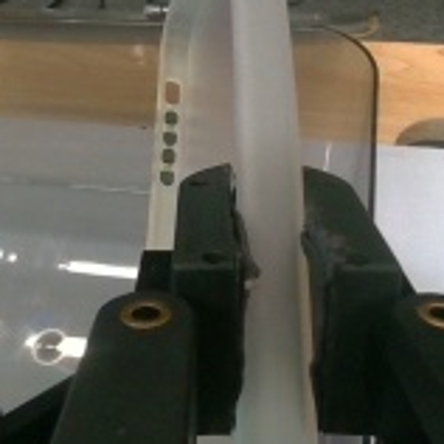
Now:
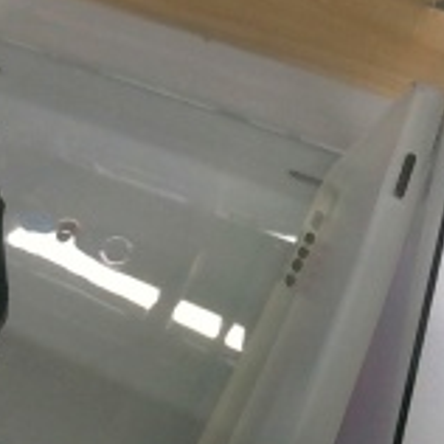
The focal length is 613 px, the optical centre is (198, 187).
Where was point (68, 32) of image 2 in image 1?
[14, 152]
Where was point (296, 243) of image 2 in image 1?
hidden
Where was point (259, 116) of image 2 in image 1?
hidden
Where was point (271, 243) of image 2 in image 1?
hidden
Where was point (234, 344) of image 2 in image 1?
hidden
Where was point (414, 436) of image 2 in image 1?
out of view
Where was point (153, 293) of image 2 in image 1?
hidden
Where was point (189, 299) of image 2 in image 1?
hidden
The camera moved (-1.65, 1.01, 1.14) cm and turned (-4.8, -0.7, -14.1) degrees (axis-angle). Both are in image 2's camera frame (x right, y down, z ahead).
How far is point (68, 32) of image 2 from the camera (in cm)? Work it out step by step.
Same point in image 1: (14, 152)
Lens distortion: small
Corrected for the turn = (14, 152) rotated by (4.8, 0.7, 14.1) degrees = (41, 57)
Shift in x = 41 - 68 = -27 px
Pixels from centre = 41 - 198 = -157 px
Depth = (focal length * move right - pixels from centre * move ahead) / shift = (613 * (-1.65) - (-157) * 1.14) / (-27) = (-1011.45 - (-178.98)) / (-27) = -832.47 / (-27) = 30.8 cm
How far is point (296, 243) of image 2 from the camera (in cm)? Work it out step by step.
Same point in image 1: hidden, so can't triangulate
Estimated depth: about 24.0 cm
